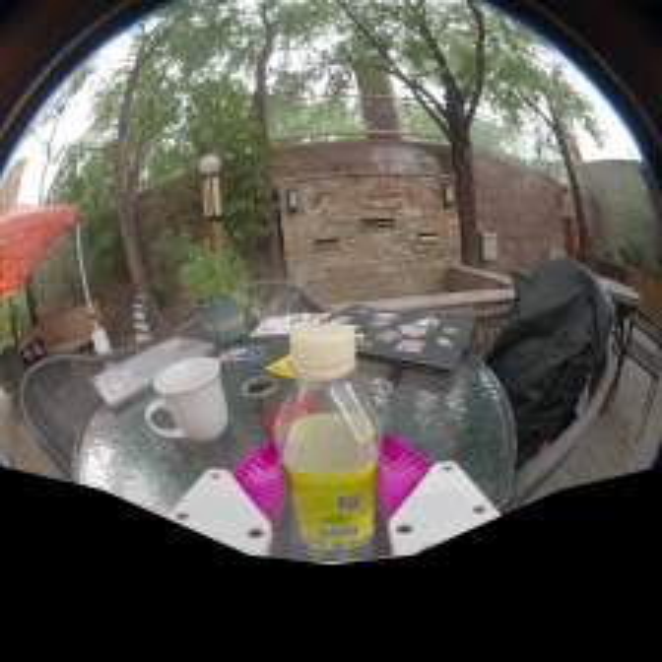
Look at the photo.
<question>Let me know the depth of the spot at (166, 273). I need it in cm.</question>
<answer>About 303.8 cm.</answer>
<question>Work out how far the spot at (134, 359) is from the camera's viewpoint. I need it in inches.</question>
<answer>Looks like 21.3 in.</answer>
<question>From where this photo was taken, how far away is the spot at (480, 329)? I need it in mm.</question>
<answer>About 721 mm from the camera.</answer>
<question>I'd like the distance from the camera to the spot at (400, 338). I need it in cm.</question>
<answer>Depth: 50.6 cm.</answer>
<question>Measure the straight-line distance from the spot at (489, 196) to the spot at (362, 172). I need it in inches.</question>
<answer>About 88.9 in.</answer>
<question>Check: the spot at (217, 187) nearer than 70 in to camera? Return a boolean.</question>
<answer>false</answer>
